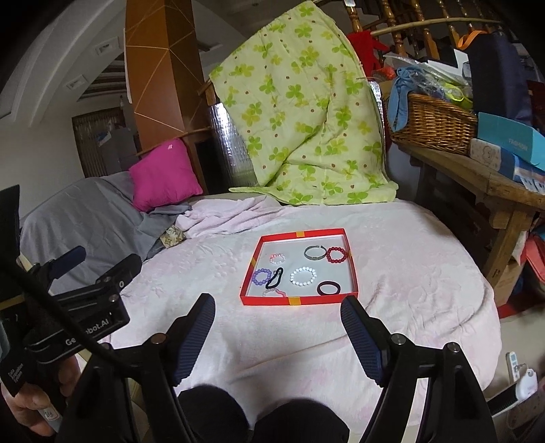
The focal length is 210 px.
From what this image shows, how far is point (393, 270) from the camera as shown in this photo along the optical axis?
18.72 inches

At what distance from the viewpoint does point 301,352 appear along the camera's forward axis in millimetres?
345

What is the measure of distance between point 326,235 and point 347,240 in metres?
0.089

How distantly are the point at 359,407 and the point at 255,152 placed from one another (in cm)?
117.1

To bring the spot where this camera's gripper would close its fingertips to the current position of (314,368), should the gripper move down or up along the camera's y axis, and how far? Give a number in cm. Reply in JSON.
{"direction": "down", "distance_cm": 19.0}

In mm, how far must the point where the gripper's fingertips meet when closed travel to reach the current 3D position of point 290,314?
326

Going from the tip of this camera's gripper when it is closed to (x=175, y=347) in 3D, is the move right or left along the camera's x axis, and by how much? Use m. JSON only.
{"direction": "left", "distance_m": 0.044}

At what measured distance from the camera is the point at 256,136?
1.065 metres

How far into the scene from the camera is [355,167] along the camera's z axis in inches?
37.24

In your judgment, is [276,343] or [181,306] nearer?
[276,343]

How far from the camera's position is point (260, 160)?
3.583 feet

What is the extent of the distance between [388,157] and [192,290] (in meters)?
1.175

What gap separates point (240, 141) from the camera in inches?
45.79

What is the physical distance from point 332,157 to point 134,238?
102.7 cm

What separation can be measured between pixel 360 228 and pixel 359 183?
0.371 m

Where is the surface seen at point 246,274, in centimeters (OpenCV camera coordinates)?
(-8.5, 9.6, 57.9)

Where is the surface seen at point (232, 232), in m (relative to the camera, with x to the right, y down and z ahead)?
(-0.179, -0.031, 0.844)

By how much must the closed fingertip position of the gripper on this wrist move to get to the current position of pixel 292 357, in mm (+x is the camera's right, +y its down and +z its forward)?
(29, 177, 212)

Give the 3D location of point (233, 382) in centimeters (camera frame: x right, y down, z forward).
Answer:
(-8.1, 26.6, 32.2)

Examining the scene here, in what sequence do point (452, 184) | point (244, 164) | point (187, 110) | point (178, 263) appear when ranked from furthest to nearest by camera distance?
point (244, 164) > point (187, 110) > point (452, 184) > point (178, 263)

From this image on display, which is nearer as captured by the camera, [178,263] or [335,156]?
[178,263]

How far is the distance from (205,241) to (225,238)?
90mm

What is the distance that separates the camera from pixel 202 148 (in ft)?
3.707

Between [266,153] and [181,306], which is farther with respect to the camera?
[266,153]

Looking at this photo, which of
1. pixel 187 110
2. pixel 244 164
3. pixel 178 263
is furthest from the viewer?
pixel 244 164

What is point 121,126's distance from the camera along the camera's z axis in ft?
10.258

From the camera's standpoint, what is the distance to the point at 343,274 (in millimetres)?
492
